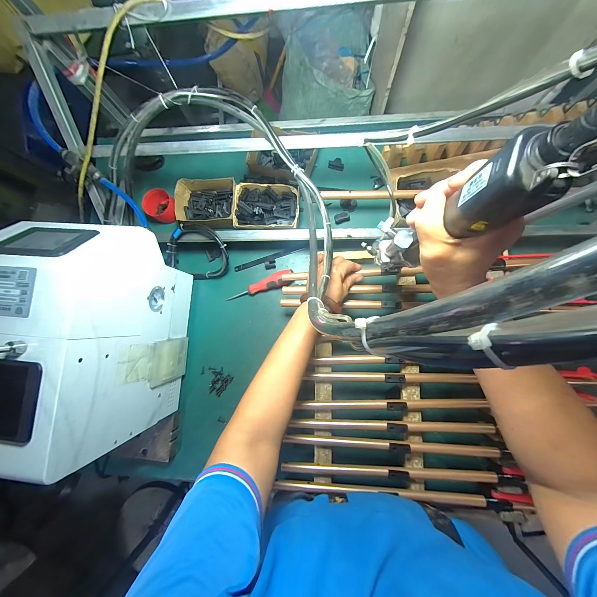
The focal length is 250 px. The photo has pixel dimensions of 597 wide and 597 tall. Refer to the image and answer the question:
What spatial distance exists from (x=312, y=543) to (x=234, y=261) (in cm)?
49.9

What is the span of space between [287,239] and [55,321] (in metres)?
0.396

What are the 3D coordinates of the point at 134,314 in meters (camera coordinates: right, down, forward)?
(-0.265, 0.026, 0.408)

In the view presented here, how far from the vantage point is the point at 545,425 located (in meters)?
0.229

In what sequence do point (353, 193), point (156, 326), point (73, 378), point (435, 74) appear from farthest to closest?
point (435, 74) → point (353, 193) → point (156, 326) → point (73, 378)

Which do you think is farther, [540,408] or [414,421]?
[414,421]

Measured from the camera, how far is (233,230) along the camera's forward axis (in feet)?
1.787

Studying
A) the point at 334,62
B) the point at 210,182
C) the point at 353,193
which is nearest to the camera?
the point at 353,193

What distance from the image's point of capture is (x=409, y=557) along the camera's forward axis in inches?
9.90

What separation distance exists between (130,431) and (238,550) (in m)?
0.302

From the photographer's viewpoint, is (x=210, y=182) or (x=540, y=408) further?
(x=210, y=182)

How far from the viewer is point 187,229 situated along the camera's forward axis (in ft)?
1.758

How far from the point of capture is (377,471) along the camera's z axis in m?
0.463

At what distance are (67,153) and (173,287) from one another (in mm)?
300

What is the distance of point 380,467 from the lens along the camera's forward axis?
0.467 metres

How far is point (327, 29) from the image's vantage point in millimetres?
814

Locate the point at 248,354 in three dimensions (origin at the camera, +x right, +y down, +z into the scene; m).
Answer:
(-0.112, 0.125, 0.565)

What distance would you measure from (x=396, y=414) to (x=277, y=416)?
0.921ft

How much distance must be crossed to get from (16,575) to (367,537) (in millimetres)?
2509

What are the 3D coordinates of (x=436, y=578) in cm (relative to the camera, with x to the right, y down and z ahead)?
(12.4, 25.1, 22.6)

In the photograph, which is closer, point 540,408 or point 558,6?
point 540,408

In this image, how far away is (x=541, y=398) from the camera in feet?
0.752

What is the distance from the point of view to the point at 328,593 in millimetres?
209
